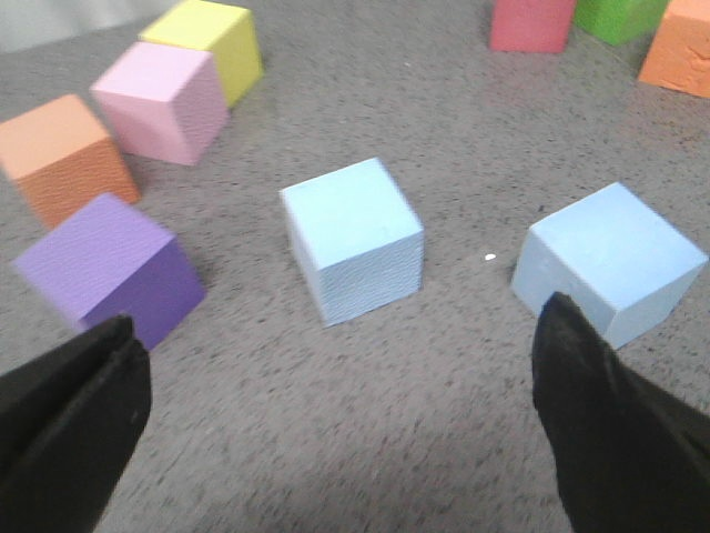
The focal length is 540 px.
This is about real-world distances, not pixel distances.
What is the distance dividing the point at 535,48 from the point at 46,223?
40.1cm

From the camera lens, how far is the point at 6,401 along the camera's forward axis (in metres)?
0.063

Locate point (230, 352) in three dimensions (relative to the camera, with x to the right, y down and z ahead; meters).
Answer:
(-0.071, 0.063, 0.308)

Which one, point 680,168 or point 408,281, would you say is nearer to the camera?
point 408,281

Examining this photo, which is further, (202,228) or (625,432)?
(202,228)

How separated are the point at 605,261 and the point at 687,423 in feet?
0.664

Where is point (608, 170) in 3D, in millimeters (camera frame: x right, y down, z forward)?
(174, -49, 379)

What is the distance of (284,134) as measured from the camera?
1.390ft

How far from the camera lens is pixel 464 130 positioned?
16.32 inches

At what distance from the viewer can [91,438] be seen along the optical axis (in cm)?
7.6

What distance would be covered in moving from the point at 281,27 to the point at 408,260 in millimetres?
331

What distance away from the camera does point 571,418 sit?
0.306 feet

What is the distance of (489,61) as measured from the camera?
46.8 centimetres

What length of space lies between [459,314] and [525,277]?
43 millimetres

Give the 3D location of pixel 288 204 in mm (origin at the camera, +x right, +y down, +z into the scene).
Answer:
(-37, -20, 296)

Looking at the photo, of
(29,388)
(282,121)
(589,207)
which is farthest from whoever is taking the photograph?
(282,121)

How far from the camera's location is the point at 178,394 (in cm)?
29.5

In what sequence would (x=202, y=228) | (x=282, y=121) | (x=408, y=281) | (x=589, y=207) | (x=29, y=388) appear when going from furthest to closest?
(x=282, y=121), (x=202, y=228), (x=408, y=281), (x=589, y=207), (x=29, y=388)

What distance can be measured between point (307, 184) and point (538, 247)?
0.418 feet

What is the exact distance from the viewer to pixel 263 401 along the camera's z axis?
0.949ft

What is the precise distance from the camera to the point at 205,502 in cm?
26.0

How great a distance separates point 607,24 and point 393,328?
1.105ft

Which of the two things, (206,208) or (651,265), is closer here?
(651,265)
